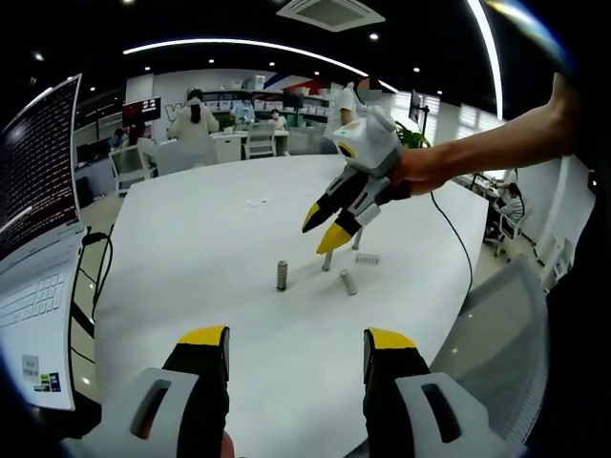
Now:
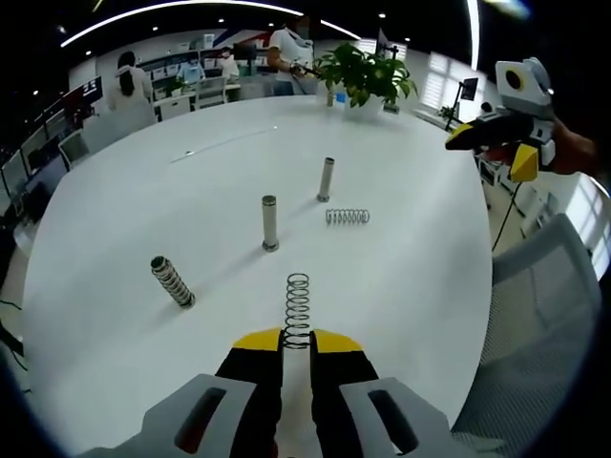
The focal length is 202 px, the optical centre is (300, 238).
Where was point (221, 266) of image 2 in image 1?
[302, 274]
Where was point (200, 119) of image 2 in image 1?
[264, 170]
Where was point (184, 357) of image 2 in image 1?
[282, 312]
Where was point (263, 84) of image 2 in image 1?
[308, 135]
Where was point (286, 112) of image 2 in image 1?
[333, 174]
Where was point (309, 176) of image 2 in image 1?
hidden
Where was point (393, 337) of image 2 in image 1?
[387, 316]
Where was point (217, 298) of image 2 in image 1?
[300, 288]
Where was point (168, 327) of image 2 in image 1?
[272, 298]
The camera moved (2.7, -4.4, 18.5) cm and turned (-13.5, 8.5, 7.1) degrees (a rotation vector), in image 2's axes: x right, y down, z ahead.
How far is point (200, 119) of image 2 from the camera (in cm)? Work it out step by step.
Match in image 1: (264, 170)
Lens distortion: too large to triangulate
Estimated depth: about 59.7 cm
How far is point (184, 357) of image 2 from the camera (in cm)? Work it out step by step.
Match in image 1: (282, 312)
Lens distortion: too large to triangulate
Estimated depth: about 11.6 cm
